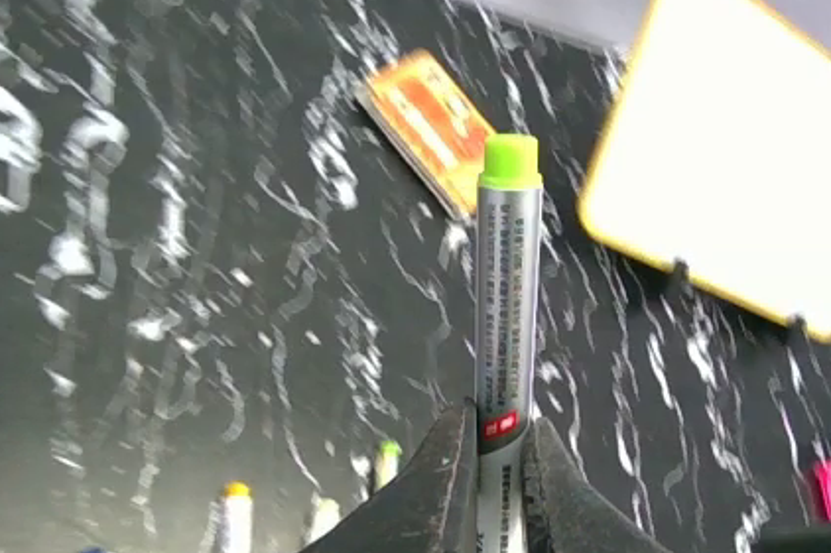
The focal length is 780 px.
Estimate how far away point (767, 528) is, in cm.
58.4
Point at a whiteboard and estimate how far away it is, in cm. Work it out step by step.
Pixel: (745, 164)
Endpoints: (701, 286), (796, 29)
Span in the image = sqrt((796 - 701)^2 + (286 - 29)^2) = 274 px
Actual span ≈ 21.1 cm
Distance from the camera = focal length * actual span / span in the image = 780 * 21.1 / 274 = 60.1 cm
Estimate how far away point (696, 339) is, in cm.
61.5
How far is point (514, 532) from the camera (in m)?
0.145
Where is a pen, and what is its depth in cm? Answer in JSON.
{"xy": [509, 197], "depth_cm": 11.4}
